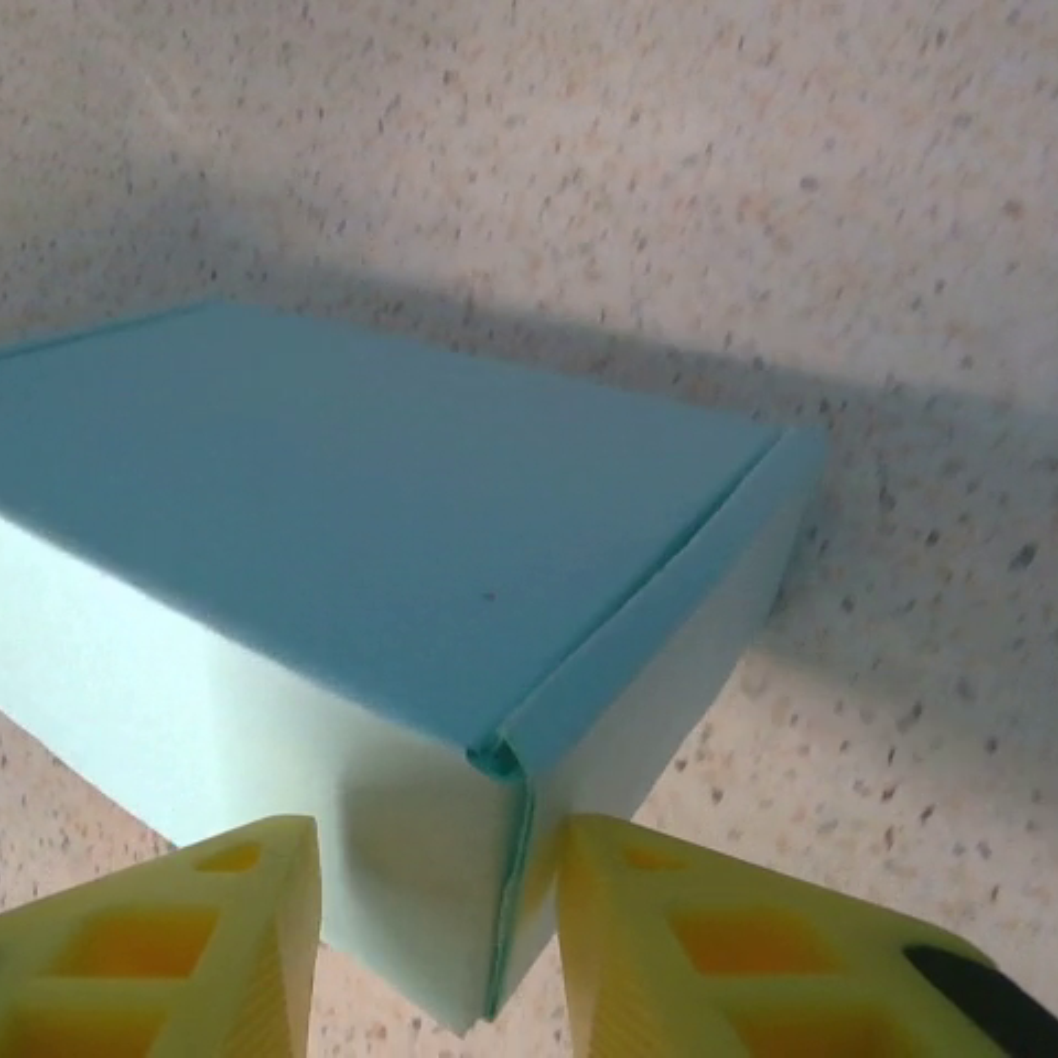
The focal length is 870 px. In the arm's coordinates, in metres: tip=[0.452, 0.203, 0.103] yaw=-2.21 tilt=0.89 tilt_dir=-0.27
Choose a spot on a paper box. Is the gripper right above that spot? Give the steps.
Paper box: at (406, 594)
Where the gripper would land: (434, 858)
Gap right in the picture: about -0.001 m
Gap up in the picture: about 0.029 m
Picture right, in the arm's axes = (cos(yaw), sin(yaw)) = (cos(-2.21), sin(-2.21)) = (-0.597, -0.803)
Picture up, in the arm's axes = (-sin(yaw), cos(yaw)) = (0.803, -0.597)
Move = gap right * picture right + gap up * picture up = -0.001 * (-0.597, -0.803) + 0.029 * (0.803, -0.597) = (0.024, -0.017) m
Goal = tip + move = (0.452, 0.203) + (0.024, -0.017) = (0.476, 0.186) m
Length of the move = sqrt(0.024^2 + (-0.017)^2) = 0.029 m
Lined up (within 0.02 m)? 0.029 >= 0.02, so no
